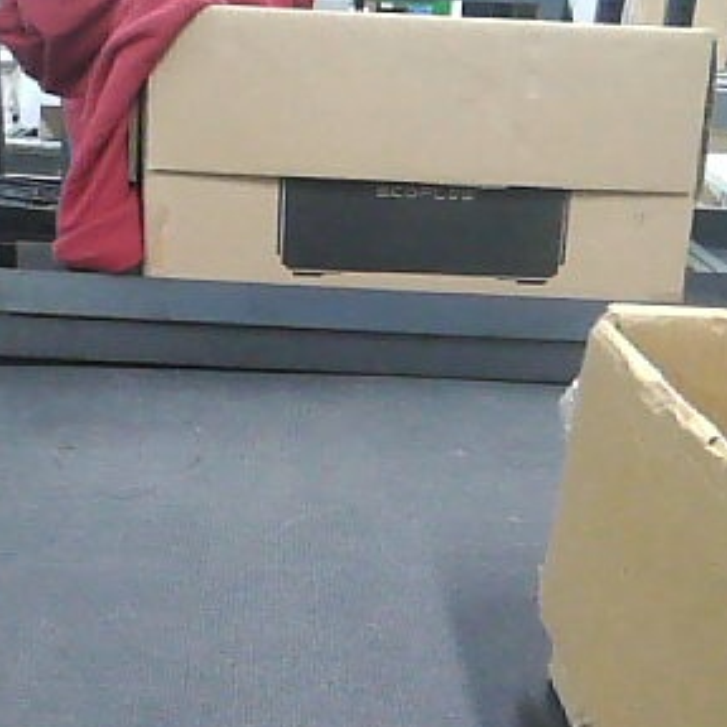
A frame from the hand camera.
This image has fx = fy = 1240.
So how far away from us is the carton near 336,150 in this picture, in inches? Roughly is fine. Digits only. 40
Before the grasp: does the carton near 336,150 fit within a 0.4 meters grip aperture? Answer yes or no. yes
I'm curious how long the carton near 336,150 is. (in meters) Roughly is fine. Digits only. 0.46
